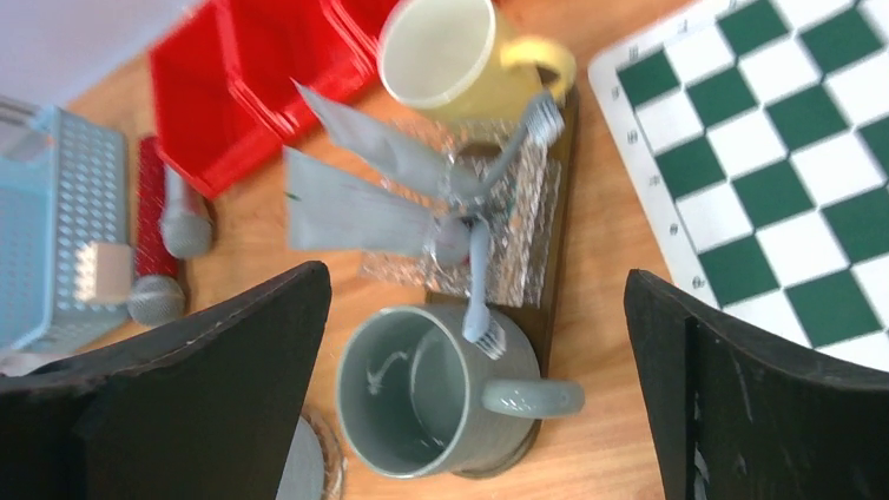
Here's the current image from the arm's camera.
Which is closer to the manipulator's fingertips, the grey mug @ column 439, row 406 or the yellow mug @ column 483, row 72?
the yellow mug

